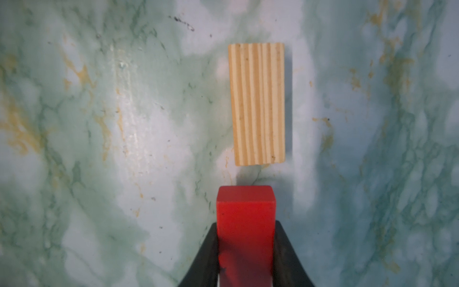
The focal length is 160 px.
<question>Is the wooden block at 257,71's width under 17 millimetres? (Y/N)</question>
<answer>N</answer>
